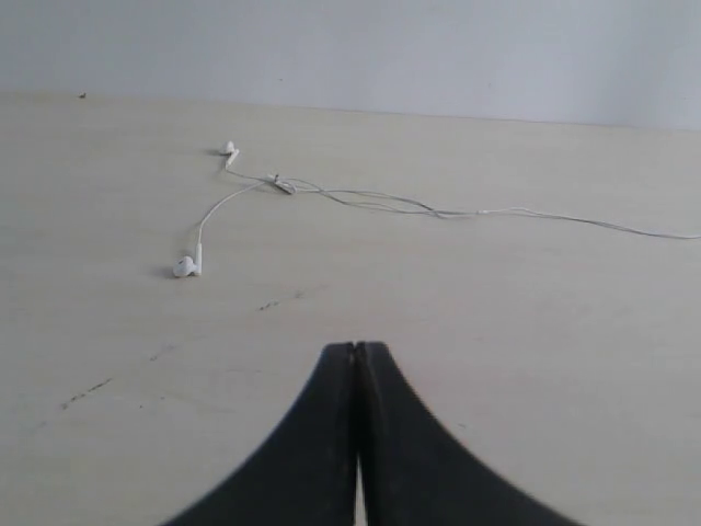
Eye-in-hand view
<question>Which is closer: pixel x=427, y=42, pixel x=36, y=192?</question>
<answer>pixel x=36, y=192</answer>
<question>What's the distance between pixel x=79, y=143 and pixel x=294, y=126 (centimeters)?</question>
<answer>about 22.4 cm</answer>
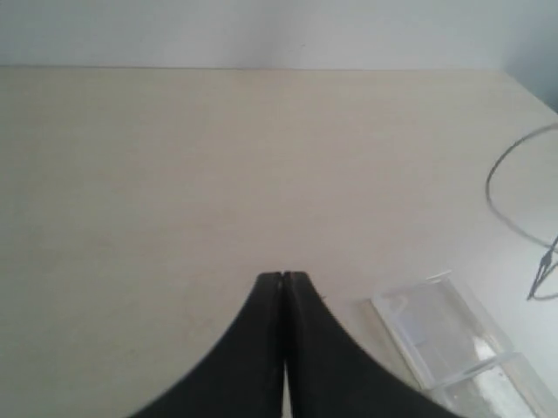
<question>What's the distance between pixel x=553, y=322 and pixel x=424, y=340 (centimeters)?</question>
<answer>about 17.1 cm</answer>
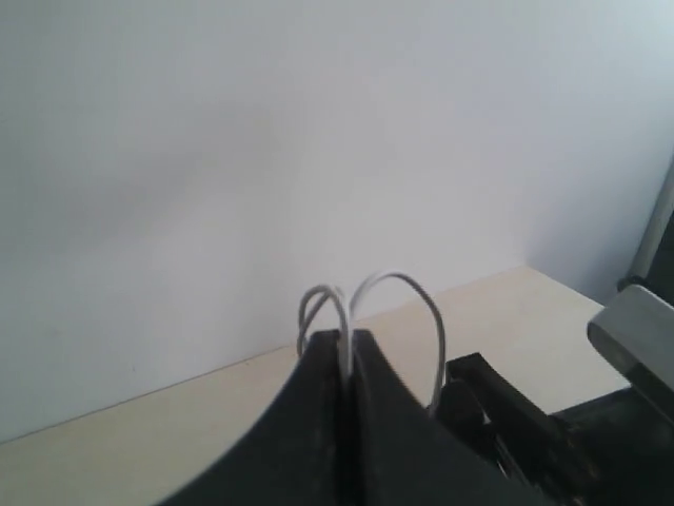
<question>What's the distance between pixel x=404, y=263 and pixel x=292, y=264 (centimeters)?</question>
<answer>about 21.9 cm</answer>
